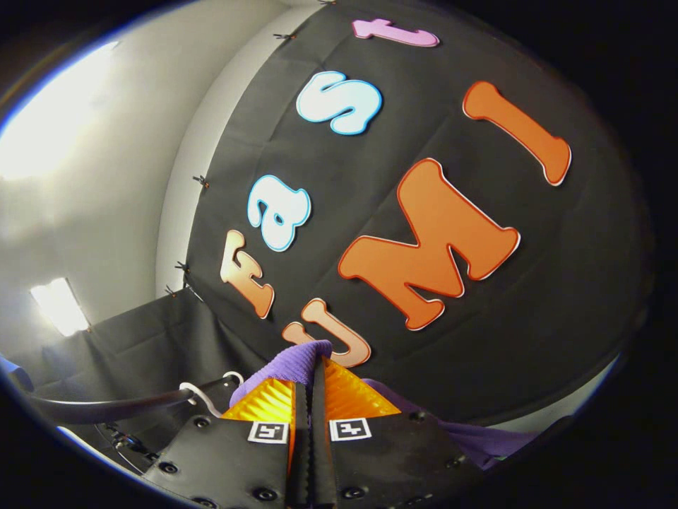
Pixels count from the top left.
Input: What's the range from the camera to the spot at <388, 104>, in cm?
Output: 43.5 centimeters.
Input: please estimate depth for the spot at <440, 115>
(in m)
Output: 0.391 meters.
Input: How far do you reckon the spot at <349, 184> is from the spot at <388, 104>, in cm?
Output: 26.4 centimeters.
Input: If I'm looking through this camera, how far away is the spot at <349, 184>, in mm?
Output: 534 millimeters.
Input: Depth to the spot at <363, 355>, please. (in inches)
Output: 25.3 inches.
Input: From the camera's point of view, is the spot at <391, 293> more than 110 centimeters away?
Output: No.
